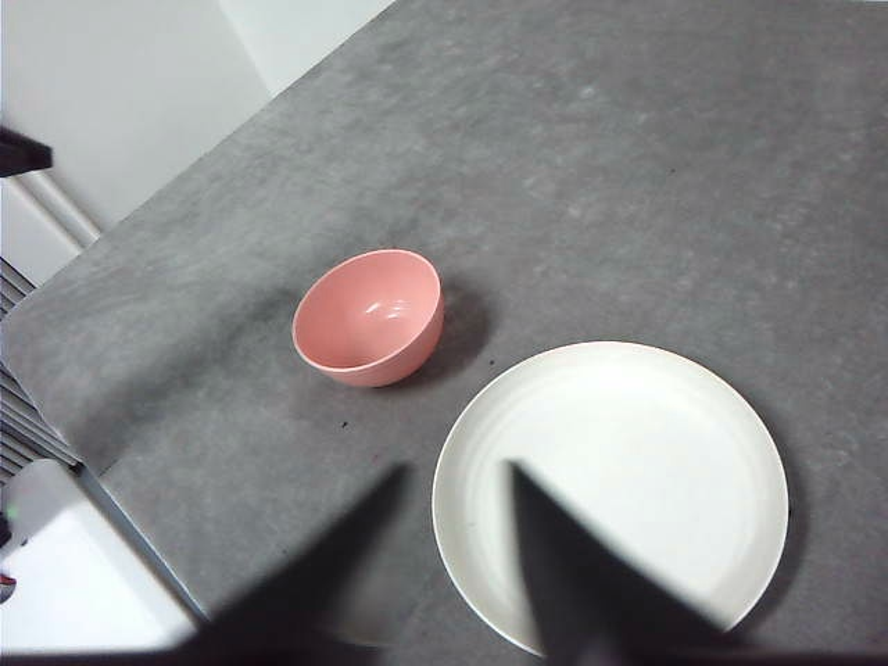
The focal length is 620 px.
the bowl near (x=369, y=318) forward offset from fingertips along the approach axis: 15.5 inches
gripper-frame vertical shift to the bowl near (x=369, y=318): down 4.3 inches
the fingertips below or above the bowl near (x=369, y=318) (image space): below
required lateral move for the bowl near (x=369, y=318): left
